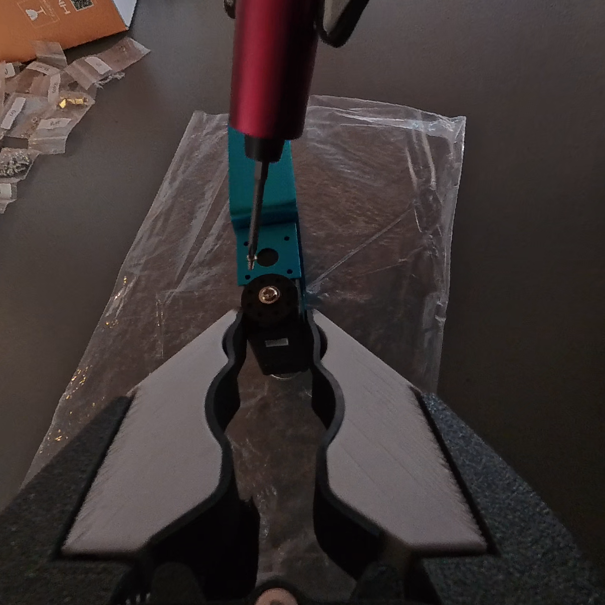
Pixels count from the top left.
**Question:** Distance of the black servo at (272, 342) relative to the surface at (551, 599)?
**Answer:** 10.0 centimeters

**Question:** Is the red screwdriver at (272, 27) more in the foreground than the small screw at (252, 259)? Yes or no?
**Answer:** yes

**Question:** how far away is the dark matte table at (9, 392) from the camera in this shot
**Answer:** 20.2 centimeters

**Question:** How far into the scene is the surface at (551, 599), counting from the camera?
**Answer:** 5.4 centimeters

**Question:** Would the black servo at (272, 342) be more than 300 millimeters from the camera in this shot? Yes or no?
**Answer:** no

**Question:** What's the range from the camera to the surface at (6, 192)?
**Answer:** 28.9 centimeters

